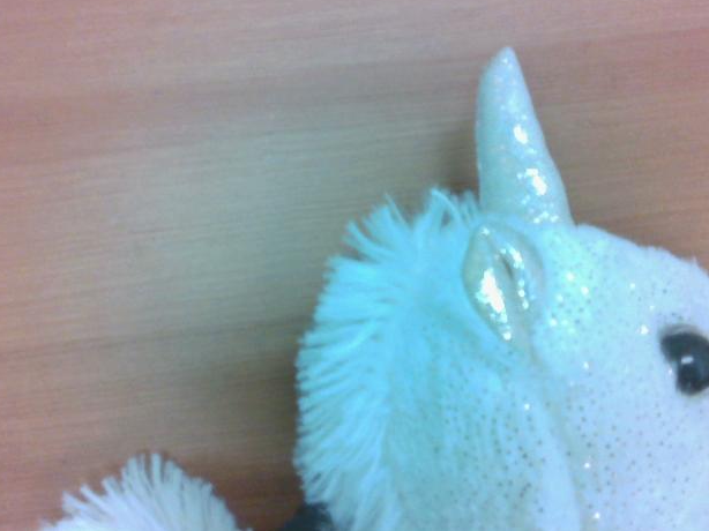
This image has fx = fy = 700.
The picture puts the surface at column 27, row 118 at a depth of 6.2 inches.
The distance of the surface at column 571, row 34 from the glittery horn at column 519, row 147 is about 1.8 inches.
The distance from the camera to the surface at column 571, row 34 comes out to 6.2 inches.
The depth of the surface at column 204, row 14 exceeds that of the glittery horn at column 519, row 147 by 1.1 inches.
